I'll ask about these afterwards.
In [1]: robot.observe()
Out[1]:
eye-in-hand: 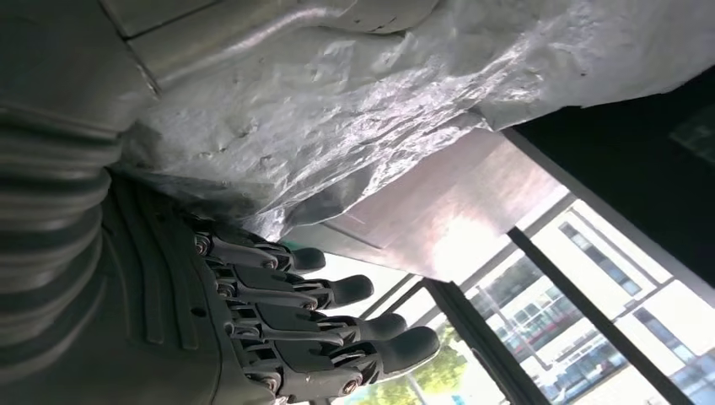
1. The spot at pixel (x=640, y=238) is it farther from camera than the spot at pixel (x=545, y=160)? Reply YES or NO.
NO
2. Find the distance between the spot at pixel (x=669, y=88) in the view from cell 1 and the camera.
227 mm.
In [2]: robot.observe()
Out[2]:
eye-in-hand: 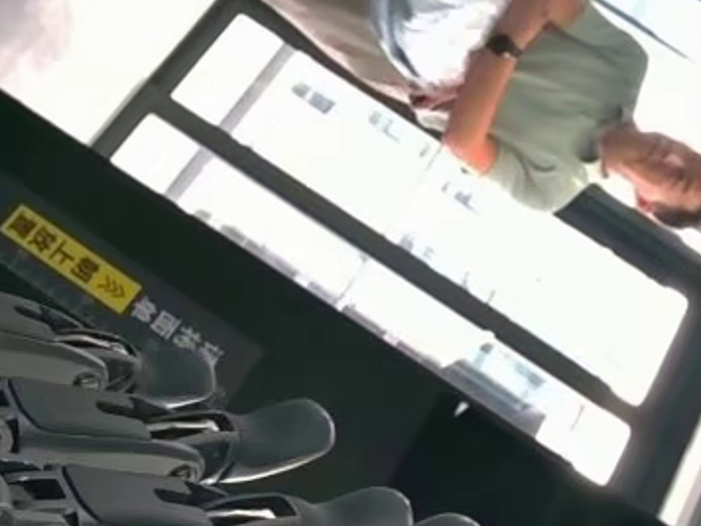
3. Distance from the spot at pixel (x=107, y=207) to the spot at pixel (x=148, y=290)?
Straight line: 59 mm.
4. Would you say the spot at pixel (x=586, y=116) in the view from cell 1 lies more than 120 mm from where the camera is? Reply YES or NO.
YES
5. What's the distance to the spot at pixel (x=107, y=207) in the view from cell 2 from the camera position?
The spot at pixel (x=107, y=207) in the view from cell 2 sits about 534 mm away.
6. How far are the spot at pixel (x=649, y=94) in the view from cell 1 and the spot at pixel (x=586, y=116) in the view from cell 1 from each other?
Approximately 35 mm.
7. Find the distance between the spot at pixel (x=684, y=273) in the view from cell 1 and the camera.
Around 209 mm.
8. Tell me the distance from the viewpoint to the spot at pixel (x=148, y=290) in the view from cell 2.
It's roughly 526 mm from the lens.
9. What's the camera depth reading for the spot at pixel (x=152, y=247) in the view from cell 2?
Approximately 533 mm.
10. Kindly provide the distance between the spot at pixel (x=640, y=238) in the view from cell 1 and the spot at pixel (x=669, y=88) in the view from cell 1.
Approximately 94 mm.
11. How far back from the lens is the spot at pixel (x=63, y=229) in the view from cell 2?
The camera is 523 mm from the spot at pixel (x=63, y=229) in the view from cell 2.
